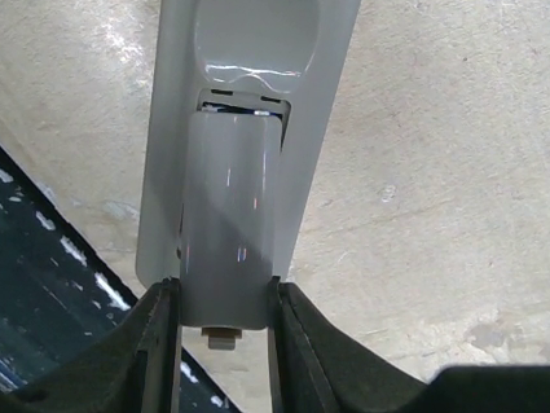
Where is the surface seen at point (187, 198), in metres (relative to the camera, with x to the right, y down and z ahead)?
(-0.022, -0.002, 0.139)

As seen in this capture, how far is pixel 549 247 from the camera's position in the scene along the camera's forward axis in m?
0.203

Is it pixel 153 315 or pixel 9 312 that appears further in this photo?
pixel 9 312

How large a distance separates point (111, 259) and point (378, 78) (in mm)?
109

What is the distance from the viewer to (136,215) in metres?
0.186

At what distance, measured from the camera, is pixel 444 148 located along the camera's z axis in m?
0.179

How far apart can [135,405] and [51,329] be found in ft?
0.500

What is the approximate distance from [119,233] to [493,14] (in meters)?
0.134

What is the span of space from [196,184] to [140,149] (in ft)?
0.145

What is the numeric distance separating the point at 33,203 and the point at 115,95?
0.048 meters

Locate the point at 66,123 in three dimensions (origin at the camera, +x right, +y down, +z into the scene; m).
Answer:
(-0.064, -0.025, 0.167)

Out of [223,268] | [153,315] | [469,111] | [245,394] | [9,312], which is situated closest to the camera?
[153,315]

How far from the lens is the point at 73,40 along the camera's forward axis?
6.04 inches

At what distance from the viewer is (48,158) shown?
6.82 inches

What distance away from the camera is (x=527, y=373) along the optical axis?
3.6 cm

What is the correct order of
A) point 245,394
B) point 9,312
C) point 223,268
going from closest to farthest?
point 223,268
point 9,312
point 245,394

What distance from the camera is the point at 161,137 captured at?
0.153 meters

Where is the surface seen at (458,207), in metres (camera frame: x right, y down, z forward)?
(0.061, 0.000, 0.192)

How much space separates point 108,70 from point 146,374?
10.5cm

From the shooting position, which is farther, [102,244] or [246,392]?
[246,392]

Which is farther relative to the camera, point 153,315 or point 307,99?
point 307,99

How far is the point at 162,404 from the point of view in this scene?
93 mm

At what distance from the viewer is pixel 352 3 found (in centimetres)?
13.8
